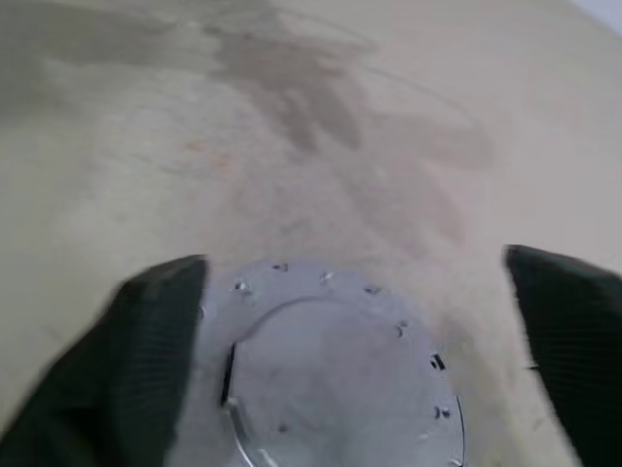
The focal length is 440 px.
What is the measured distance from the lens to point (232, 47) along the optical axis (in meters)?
0.29

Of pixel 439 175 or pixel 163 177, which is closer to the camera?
pixel 163 177

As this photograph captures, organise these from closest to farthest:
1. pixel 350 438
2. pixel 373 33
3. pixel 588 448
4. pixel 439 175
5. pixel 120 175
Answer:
pixel 588 448 → pixel 350 438 → pixel 120 175 → pixel 439 175 → pixel 373 33

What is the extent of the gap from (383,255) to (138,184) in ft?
0.38

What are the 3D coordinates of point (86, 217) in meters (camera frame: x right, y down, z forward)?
(-0.090, -0.006, 0.176)

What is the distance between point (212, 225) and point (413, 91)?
199 millimetres

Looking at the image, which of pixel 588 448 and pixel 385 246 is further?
pixel 385 246

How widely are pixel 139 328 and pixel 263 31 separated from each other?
0.30 metres

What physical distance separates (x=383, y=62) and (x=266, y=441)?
298mm

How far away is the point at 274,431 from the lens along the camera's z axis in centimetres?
10.1

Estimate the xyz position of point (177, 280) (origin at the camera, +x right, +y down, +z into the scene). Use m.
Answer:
(-0.025, 0.009, 0.082)

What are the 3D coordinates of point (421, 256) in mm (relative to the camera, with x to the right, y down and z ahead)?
(54, 11, 215)

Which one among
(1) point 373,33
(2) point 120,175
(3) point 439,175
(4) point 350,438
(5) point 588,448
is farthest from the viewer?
(1) point 373,33

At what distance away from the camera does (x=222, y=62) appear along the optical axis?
279mm

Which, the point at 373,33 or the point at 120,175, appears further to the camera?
the point at 373,33

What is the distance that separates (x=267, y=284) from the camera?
0.434 ft

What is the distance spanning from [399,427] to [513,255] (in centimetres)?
5.3

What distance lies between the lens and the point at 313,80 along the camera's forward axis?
294 millimetres

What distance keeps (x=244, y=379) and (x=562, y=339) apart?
6.7cm

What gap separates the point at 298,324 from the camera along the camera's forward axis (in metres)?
0.12

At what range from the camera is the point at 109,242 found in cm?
17.1

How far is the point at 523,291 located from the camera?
0.305 feet

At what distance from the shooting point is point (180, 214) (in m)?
0.19
